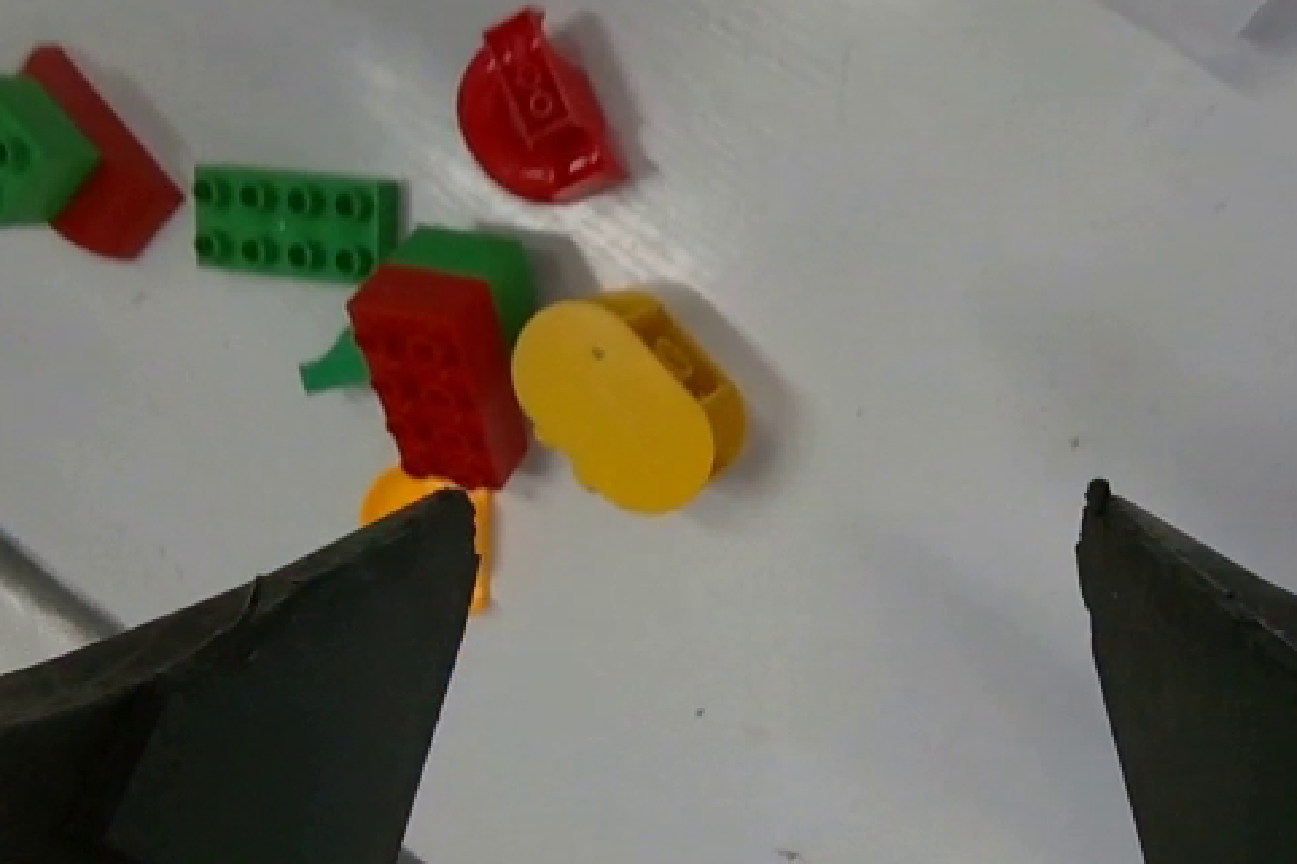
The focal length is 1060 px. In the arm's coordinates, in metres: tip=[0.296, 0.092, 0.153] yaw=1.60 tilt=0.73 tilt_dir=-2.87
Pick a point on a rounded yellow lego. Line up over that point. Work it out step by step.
Rounded yellow lego: at (617, 391)
Spot straight below the gripper: (911, 365)
Gap right in the picture ~ -0.072 m
Gap up in the picture ~ -0.004 m
Picture right, in the arm's axes = (cos(yaw), sin(yaw)) = (cos(1.60), sin(1.60)) = (-0.029, 1.000)
Picture up, in the arm's axes = (-sin(yaw), cos(yaw)) = (-1.000, -0.029)
Move = gap right * picture right + gap up * picture up = -0.072 * (-0.029, 1.000) + (-0.004) * (-1.000, -0.029) = (0.006, -0.072) m
Goal = tip + move = (0.296, 0.092) + (0.006, -0.072) = (0.302, 0.020) m
Length of the move = sqrt(0.006**2 + (-0.072)**2) = 0.072 m
Lined up already (within 0.02 m)? 0.072 >= 0.02, so no
